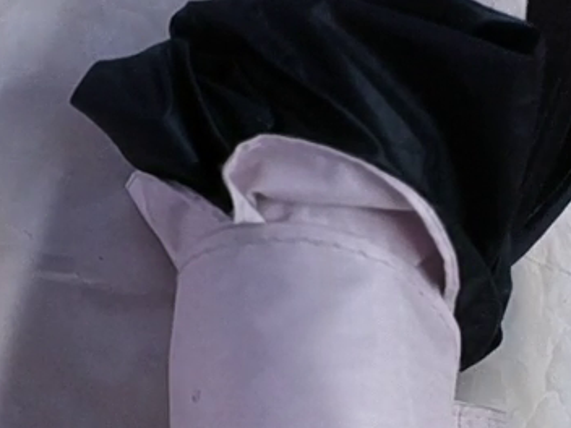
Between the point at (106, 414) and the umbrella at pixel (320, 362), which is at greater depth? the point at (106, 414)
